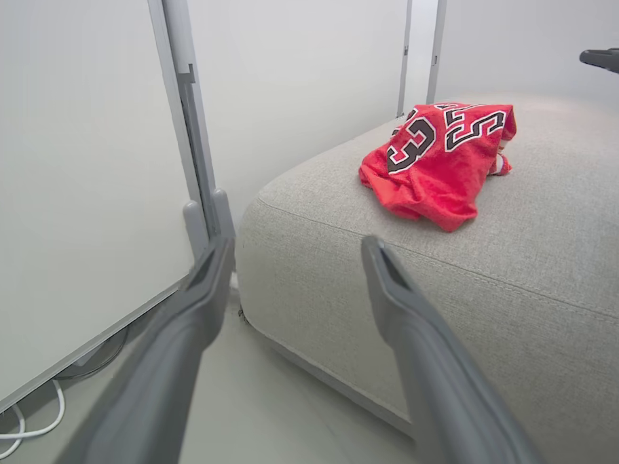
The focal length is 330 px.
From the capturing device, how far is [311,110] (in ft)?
3.090

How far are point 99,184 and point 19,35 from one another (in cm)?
22.5

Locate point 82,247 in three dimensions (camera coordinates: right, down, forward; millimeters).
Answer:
(-375, 25, 541)

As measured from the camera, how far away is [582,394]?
0.873ft

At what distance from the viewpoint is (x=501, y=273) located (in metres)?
0.303

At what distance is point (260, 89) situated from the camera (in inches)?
29.98

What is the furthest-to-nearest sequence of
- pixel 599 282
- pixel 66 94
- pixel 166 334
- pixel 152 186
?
pixel 152 186, pixel 66 94, pixel 599 282, pixel 166 334

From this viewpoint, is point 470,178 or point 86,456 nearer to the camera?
point 86,456

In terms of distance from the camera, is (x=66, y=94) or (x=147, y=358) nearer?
(x=147, y=358)

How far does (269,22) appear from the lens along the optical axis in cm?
72.1

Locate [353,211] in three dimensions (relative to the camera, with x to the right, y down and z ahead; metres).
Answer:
(0.054, -0.025, 0.401)

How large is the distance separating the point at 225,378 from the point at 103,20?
0.620 m

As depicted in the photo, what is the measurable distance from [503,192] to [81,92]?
0.595m

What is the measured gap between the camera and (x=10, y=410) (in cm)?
55.7

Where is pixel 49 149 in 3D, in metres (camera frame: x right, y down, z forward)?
(-0.375, -0.119, 0.463)

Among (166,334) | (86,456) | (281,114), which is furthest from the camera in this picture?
(281,114)

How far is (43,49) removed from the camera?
1.383ft

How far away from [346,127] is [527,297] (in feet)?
3.048

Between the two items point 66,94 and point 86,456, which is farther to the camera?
point 66,94

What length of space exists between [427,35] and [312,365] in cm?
120.0

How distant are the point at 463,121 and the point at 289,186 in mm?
241

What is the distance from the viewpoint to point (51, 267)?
20.02 inches

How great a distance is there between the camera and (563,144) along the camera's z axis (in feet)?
1.672
